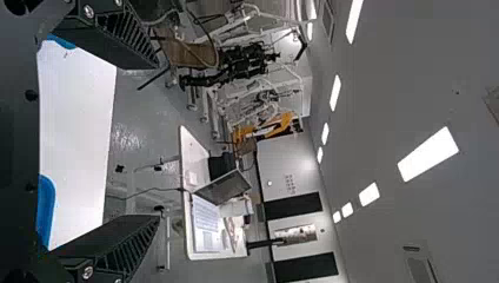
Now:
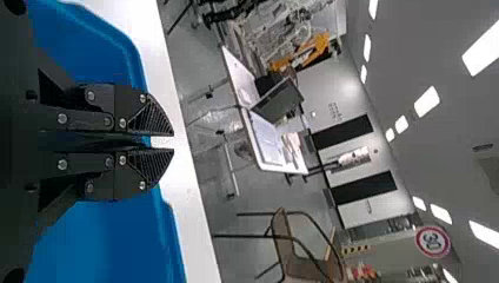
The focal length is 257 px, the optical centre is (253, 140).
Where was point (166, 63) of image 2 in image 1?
[103, 166]
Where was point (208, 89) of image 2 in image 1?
[159, 161]
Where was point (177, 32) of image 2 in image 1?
[149, 89]
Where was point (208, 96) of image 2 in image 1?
[157, 169]
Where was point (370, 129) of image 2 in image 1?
[319, 207]
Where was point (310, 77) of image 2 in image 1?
[270, 147]
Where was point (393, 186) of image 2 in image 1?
[334, 270]
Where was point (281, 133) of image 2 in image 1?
[225, 215]
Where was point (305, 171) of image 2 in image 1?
[244, 254]
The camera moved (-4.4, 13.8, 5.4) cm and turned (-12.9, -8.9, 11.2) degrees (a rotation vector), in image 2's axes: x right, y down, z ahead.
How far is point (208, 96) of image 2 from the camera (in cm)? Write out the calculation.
Match in image 1: (157, 169)
Lens distortion: small
Corrected for the turn = (157, 169) rotated by (12.9, 8.9, -11.2) degrees = (202, 125)
Parallax in y = 125 - 96 = 29 px
Pixels from centre = 125 - 140 = -15 px
Depth = (focal length · move down - pixels from centre · move ahead) / parallax = (257 · 13.8 - (-15) · 5.4) / 29 = (3546.6 - (-81)) / 29 = 3627.6 / 29 = 125.1 cm
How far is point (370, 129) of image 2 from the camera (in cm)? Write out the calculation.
Match in image 1: (319, 207)
Lens distortion: small
Corrected for the turn = (319, 207) rotated by (12.9, 8.9, -11.2) degrees = (368, 132)
Parallax in y = 132 - 129 = 3 px, too small to triangulate
Depth ≈ 888.2 cm
